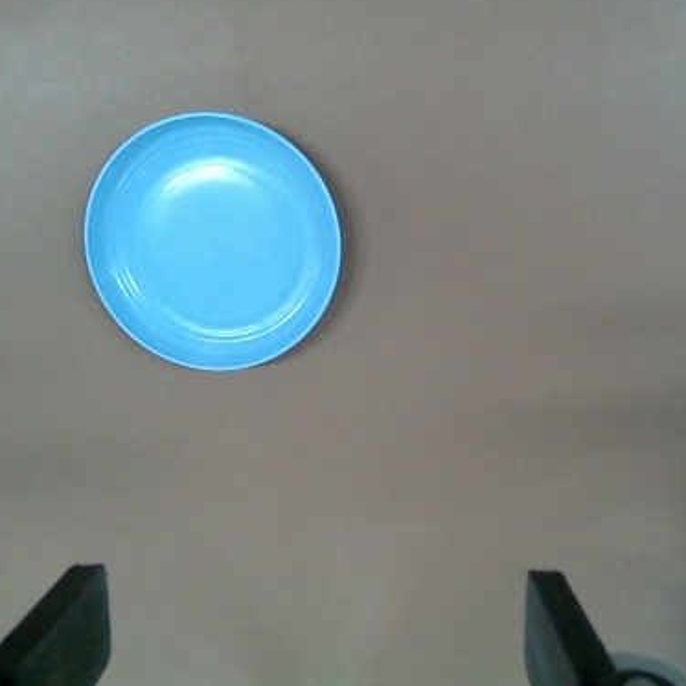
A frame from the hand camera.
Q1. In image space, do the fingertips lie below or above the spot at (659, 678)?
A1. above

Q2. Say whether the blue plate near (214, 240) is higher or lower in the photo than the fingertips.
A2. higher

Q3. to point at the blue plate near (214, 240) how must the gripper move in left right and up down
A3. left 11.0 centimetres / up 8.3 centimetres

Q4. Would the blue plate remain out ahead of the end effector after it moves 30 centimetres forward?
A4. yes

